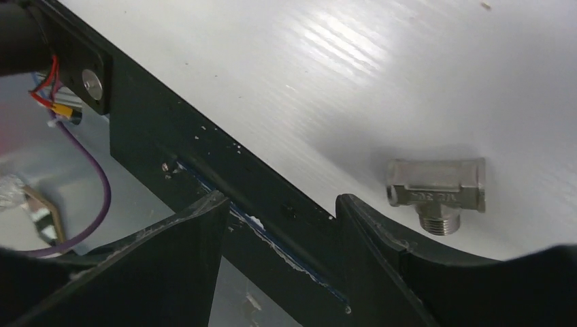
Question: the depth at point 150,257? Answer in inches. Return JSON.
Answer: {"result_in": 3}

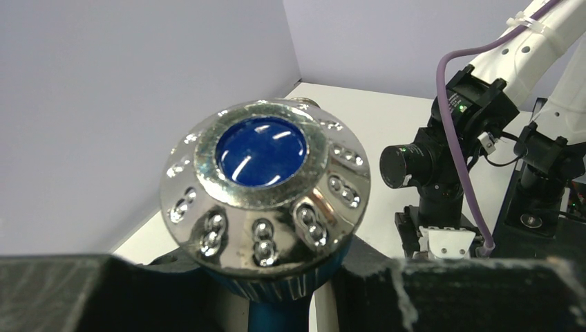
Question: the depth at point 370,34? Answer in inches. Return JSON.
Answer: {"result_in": 34}

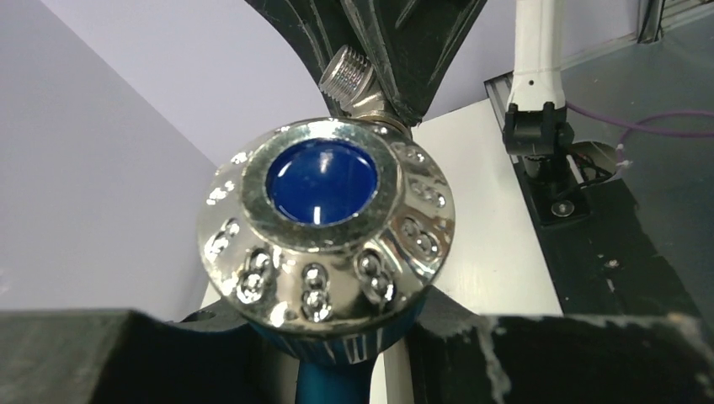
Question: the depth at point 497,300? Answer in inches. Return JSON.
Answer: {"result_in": 20}

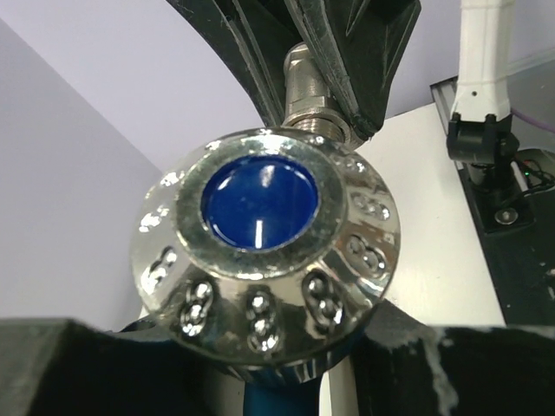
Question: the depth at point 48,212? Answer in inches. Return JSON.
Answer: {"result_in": 30}

